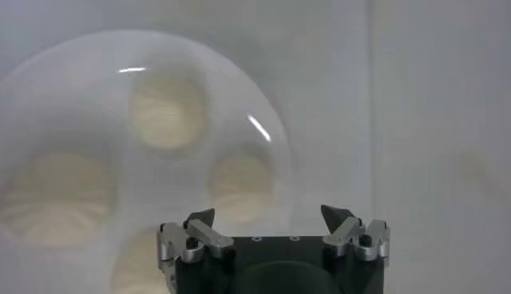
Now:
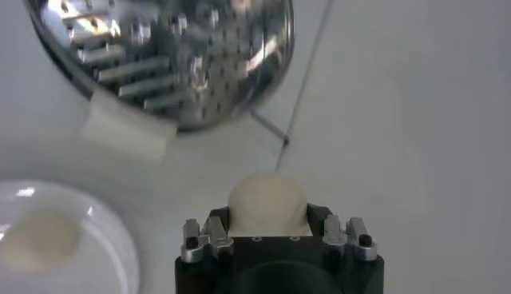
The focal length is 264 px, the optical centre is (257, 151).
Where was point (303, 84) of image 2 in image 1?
out of view
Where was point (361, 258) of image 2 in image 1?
on the gripper
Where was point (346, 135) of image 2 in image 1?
out of view
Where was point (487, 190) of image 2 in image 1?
out of view
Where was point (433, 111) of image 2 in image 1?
out of view
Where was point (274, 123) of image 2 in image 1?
out of view
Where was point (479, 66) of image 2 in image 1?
out of view
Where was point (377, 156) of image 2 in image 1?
out of view
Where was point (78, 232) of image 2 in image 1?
[208, 98]
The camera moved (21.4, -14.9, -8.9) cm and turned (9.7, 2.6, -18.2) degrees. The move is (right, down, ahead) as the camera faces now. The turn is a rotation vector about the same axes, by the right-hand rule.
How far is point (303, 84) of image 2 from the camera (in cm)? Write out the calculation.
Match in image 1: out of view, so can't triangulate
Depth by eye ≈ 64.9 cm
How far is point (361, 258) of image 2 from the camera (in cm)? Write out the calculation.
Match in image 1: it moves with the camera, so can't triangulate
Depth by eye ≈ 15.0 cm
